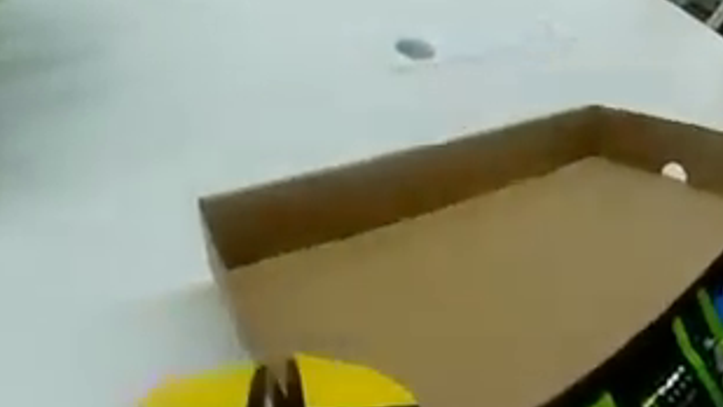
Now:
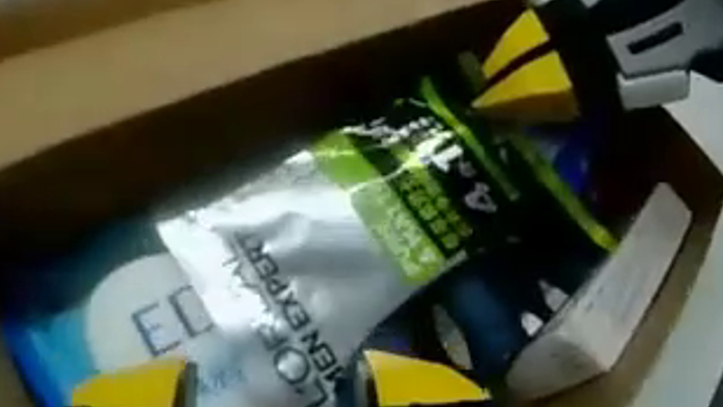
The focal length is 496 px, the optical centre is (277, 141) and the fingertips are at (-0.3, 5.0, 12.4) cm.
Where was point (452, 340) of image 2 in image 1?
out of view
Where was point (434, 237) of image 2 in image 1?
out of view
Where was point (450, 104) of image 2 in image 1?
[693, 341]
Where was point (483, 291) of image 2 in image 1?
out of view
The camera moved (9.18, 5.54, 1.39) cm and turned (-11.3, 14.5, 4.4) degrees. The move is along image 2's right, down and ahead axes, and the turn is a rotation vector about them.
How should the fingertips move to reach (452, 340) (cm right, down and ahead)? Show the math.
Same point in image 1: out of view, so can't triangulate
Depth ≈ 15.3 cm
Right of the camera ≈ 6.0 cm
Down from the camera ≈ 6.8 cm
Offset = (right, down, depth) - fingertips = (6.0, 6.8, 15.3) - (-0.3, 5.0, 12.4) = (6.3, 1.8, 2.9) cm
Between the fingers? no
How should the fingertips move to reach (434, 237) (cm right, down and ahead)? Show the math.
Same point in image 1: out of view, so can't triangulate
Depth ≈ 17.2 cm
Right of the camera ≈ 5.7 cm
Down from the camera ≈ 3.5 cm
Offset = (right, down, depth) - fingertips = (5.7, 3.5, 17.2) - (-0.3, 5.0, 12.4) = (6.0, -1.5, 4.8) cm
Between the fingers? no
